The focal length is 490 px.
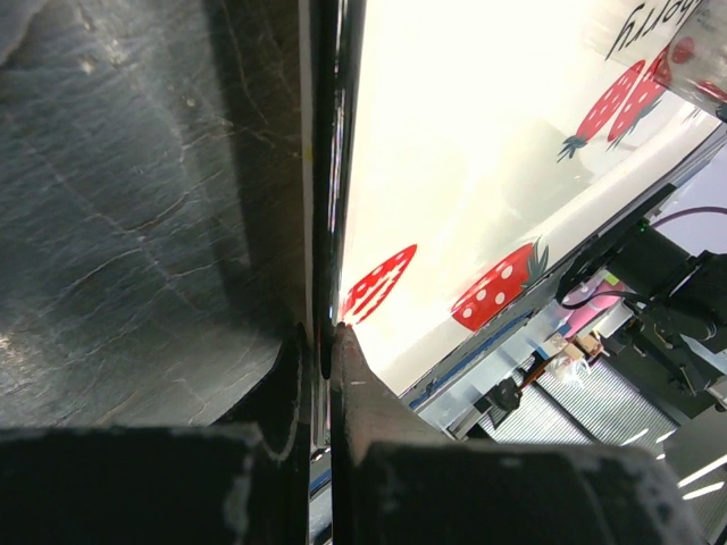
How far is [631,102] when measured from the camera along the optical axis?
0.218 metres

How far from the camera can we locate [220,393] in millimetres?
144

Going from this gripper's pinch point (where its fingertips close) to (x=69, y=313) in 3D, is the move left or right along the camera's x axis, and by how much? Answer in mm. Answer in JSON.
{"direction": "left", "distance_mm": 37}

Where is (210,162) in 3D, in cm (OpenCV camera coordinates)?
(-2.5, -1.8, 7.9)

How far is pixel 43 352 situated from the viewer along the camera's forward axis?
0.266 ft

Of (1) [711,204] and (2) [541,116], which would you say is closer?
(2) [541,116]

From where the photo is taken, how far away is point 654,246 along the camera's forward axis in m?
0.522

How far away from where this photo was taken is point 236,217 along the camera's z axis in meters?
0.093

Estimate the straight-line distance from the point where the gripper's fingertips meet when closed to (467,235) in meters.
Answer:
0.078

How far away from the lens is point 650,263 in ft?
1.706

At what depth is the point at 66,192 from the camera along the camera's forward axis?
0.209 feet

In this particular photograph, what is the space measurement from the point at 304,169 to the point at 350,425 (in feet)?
0.161

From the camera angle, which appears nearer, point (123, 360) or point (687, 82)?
point (123, 360)

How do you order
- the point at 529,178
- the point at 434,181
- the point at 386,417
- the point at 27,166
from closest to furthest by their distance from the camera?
the point at 27,166, the point at 386,417, the point at 434,181, the point at 529,178

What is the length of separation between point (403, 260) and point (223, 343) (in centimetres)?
6.7

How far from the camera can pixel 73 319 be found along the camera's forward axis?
8.1 cm

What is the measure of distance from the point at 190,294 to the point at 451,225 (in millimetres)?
102

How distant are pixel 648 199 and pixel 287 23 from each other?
54.3 centimetres

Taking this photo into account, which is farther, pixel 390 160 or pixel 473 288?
pixel 473 288

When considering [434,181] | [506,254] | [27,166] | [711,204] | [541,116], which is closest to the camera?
[27,166]

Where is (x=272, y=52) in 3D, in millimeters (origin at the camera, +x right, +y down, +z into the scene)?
(-14, -33, 72)

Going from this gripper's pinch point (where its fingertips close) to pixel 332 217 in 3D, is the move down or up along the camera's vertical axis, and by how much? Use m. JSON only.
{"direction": "up", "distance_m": 0.030}

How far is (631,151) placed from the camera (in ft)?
0.966

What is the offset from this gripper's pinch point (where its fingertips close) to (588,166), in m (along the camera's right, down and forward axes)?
(0.124, -0.072, 0.103)

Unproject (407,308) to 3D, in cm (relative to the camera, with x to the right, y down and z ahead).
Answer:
(1.7, 1.5, 20.2)

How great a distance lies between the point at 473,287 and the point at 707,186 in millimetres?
680

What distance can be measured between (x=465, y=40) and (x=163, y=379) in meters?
0.102
